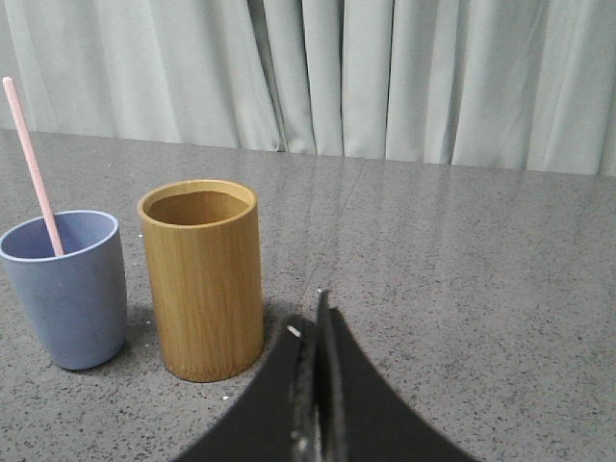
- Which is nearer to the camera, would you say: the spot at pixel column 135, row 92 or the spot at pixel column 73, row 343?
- The spot at pixel column 73, row 343.
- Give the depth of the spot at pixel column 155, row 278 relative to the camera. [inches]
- ~12.8 inches.
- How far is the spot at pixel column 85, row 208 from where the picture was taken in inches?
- ~25.0 inches.
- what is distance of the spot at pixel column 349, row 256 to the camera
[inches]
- ~20.3 inches.
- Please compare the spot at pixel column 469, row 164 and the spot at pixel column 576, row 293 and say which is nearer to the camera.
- The spot at pixel column 576, row 293.
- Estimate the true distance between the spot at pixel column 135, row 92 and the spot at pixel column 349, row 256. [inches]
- ~23.0 inches.
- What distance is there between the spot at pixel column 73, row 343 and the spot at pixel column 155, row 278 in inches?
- ~3.4 inches.
